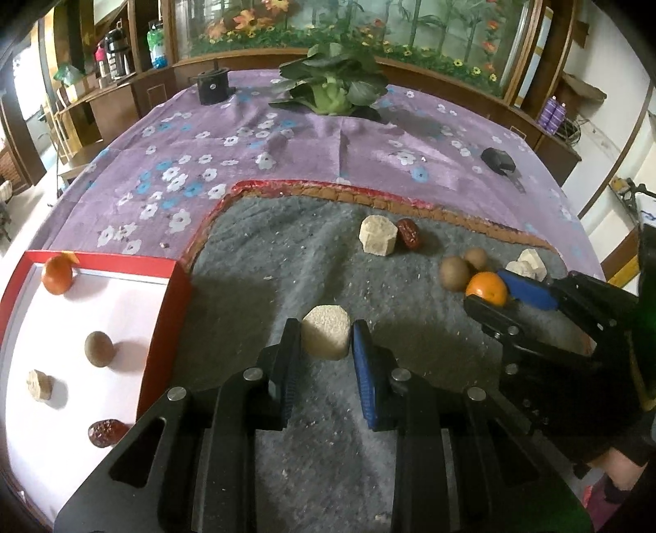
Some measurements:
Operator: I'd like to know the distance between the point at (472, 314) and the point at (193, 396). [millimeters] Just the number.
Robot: 173
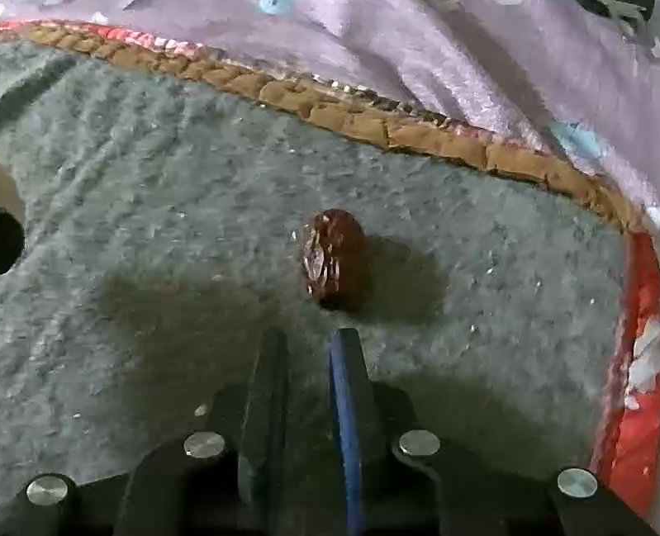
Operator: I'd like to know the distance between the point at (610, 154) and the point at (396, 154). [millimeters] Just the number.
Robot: 90
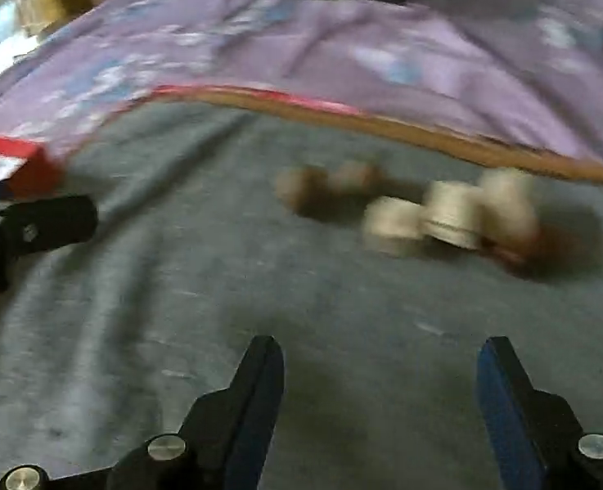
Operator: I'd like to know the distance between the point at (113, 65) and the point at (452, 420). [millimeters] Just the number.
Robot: 450
